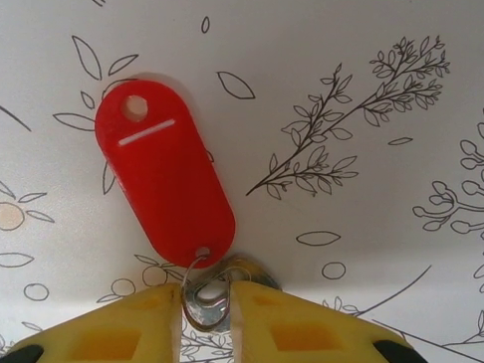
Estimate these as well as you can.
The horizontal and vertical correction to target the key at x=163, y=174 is 0.010 m to the left and 0.028 m up.
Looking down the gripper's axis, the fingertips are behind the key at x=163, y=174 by 0.012 m.
